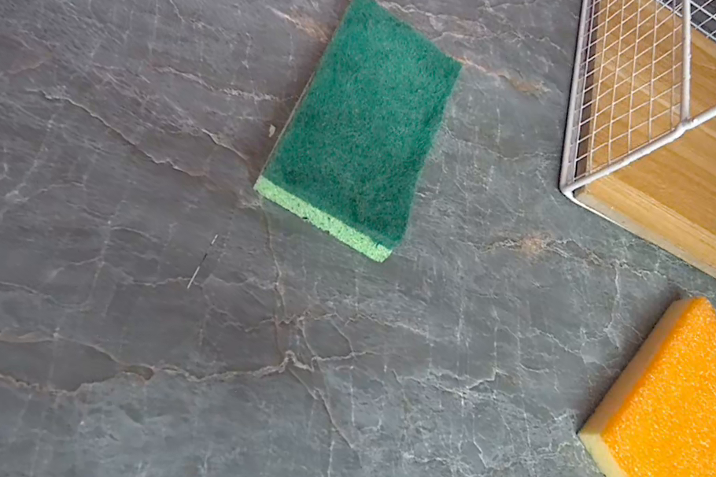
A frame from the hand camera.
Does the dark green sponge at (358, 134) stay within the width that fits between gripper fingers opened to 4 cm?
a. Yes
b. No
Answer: b
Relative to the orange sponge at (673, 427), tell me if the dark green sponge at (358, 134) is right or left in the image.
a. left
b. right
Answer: a
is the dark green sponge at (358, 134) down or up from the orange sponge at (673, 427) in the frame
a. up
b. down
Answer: a
